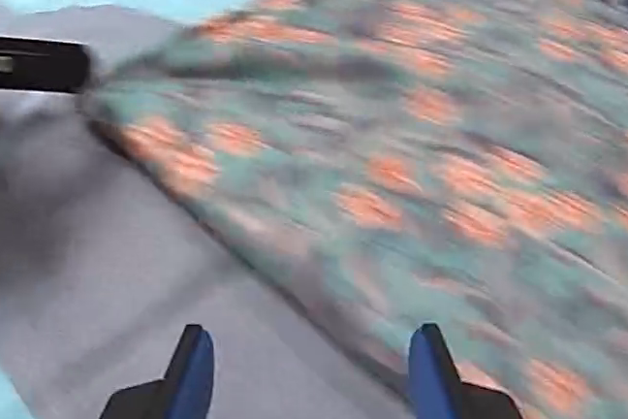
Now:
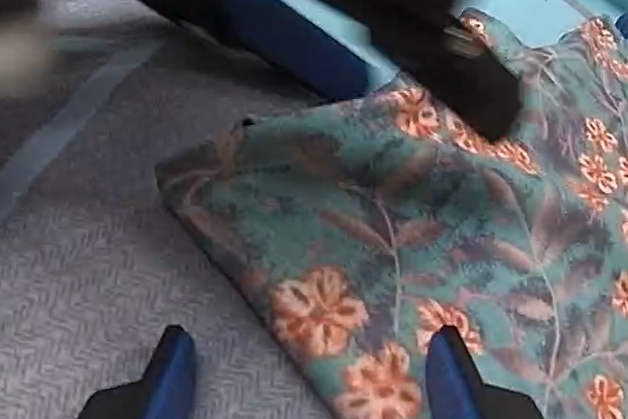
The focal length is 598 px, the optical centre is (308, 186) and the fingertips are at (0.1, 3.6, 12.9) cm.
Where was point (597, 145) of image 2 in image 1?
[405, 18]
